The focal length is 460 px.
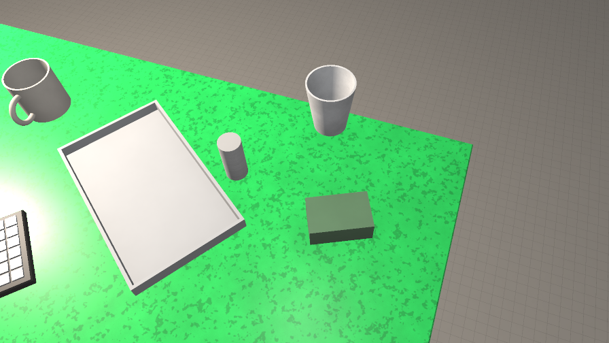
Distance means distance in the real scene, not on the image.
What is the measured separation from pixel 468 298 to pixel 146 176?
1.152m

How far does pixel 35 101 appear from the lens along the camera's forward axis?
0.802m

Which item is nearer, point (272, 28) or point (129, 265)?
point (129, 265)

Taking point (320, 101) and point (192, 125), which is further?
point (192, 125)

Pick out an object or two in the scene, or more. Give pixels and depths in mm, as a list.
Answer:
- mug (37,96): 799 mm
- cylinder (232,156): 704 mm
- block (339,218): 670 mm
- tray (149,194): 745 mm

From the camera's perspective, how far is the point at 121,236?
705 millimetres

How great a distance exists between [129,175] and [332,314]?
40.4 cm

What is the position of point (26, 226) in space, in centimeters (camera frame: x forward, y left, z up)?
(71.6, 43.2, -8.5)

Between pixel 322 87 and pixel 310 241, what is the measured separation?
0.888 feet

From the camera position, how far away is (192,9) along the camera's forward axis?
2401 mm

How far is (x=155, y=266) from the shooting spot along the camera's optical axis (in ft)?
2.214

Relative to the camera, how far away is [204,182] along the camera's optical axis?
2.476 ft

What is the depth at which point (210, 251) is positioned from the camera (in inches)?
27.10

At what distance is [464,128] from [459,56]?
42.9cm

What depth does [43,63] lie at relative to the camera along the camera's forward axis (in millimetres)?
825

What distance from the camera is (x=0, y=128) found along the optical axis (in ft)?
2.761

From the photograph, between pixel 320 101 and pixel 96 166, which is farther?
pixel 96 166

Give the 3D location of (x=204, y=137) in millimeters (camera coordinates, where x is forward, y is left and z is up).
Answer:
(813, 176, 61)
